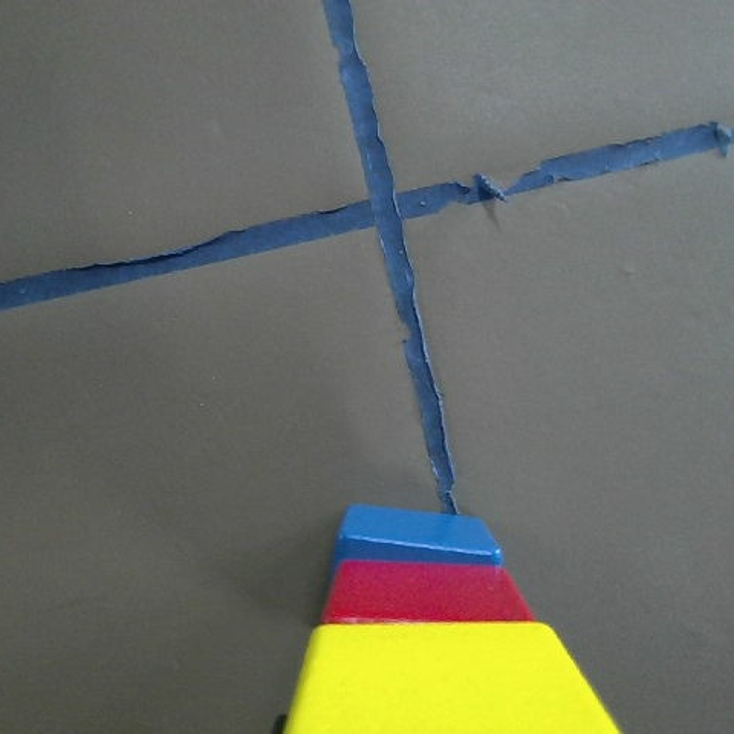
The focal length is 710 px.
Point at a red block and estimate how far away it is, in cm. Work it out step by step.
Pixel: (372, 592)
Endpoints: (332, 591), (519, 591)
Size in pixels = 519 − 332 = 187 px
Physical size ≈ 4.7 cm
Distance from the camera = focal length × physical size ÷ size in pixels = 710 × 4.7 ÷ 187 = 17.8 cm
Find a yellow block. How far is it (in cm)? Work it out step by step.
Pixel: (464, 676)
Endpoints: (300, 678), (583, 678)
Size in pixels = 583 − 300 = 283 px
Physical size ≈ 5.1 cm
Distance from the camera = focal length × physical size ÷ size in pixels = 710 × 5.1 ÷ 283 = 12.8 cm
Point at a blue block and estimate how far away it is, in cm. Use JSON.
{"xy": [375, 534], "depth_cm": 21.1}
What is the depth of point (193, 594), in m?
0.256
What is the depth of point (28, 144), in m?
0.259
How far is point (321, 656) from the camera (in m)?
0.135
